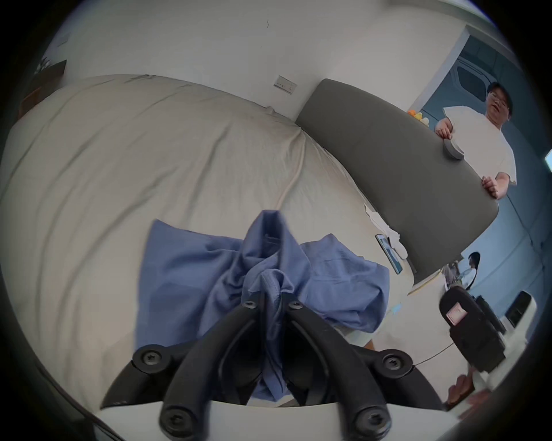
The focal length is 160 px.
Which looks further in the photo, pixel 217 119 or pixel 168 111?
pixel 217 119

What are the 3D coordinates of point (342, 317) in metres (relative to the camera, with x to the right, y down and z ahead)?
(0.085, 0.123, 0.175)

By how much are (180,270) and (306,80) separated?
1.535 meters

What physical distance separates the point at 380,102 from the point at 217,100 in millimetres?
887

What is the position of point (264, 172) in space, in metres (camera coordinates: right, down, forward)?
(-0.030, -0.122, 0.393)

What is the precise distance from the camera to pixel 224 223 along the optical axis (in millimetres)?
238

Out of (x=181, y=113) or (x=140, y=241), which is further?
(x=181, y=113)

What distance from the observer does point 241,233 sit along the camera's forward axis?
24.2cm

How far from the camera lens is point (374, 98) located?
652 millimetres

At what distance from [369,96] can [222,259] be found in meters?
1.117

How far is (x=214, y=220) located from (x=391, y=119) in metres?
0.923

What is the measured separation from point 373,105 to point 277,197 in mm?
871

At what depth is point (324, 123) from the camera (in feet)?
3.265

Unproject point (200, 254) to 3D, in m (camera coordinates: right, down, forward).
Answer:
(-0.087, 0.038, 0.172)

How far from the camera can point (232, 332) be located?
58 mm

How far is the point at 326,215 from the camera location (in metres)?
0.416

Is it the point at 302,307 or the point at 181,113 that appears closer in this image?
the point at 302,307

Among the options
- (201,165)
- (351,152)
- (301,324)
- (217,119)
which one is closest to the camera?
(301,324)

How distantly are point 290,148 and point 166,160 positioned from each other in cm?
48.9

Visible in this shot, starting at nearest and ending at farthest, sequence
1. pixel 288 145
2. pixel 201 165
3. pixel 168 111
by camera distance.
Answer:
1. pixel 201 165
2. pixel 168 111
3. pixel 288 145

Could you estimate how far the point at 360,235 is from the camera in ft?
1.482

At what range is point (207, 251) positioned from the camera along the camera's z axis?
17.6 cm

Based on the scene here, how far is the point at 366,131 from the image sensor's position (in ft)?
2.373
